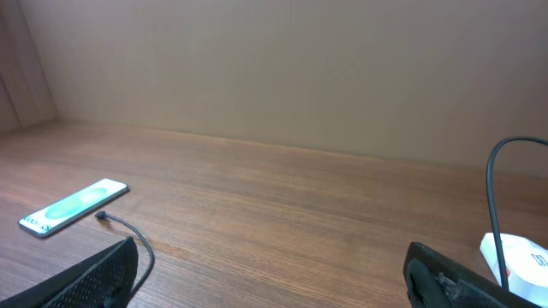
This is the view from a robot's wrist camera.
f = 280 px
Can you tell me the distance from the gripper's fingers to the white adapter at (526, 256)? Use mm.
308

